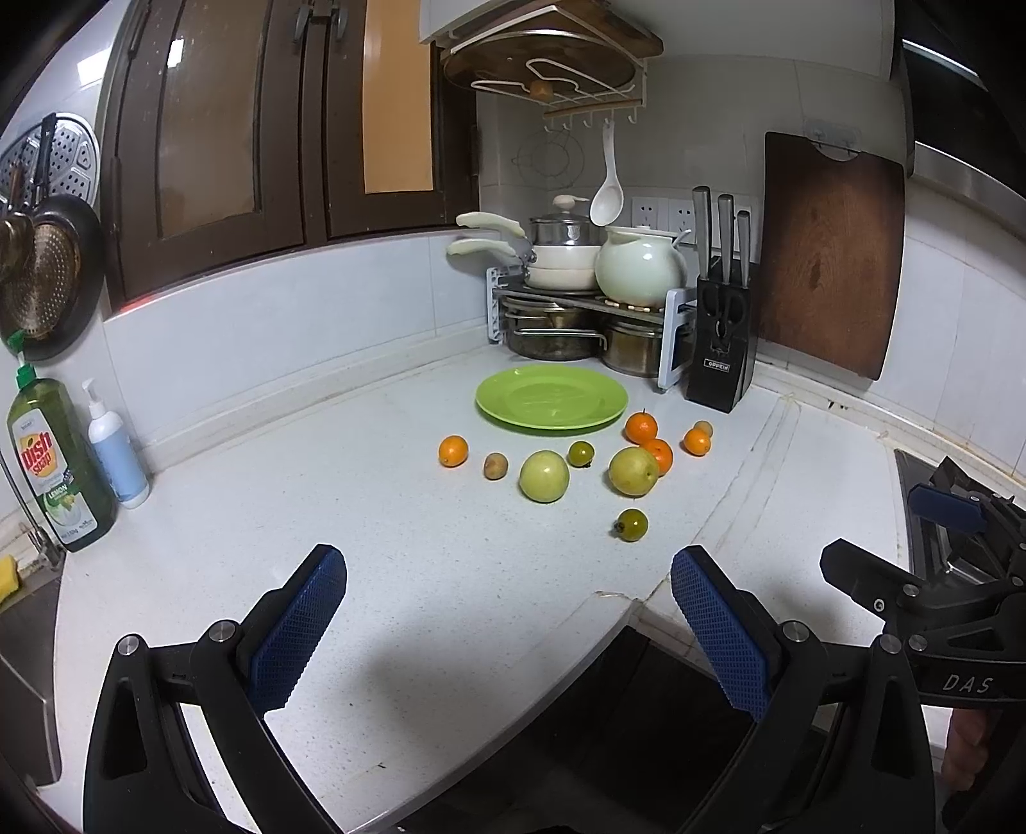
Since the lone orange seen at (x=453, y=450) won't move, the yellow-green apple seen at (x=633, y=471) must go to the left in the image to meet it.
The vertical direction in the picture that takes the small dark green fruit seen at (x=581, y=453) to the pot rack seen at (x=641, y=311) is up.
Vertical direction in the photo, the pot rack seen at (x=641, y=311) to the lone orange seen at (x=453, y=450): down.
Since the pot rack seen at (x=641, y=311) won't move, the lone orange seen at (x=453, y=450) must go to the right in the image to meet it.
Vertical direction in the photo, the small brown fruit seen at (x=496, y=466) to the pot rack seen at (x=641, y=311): up.
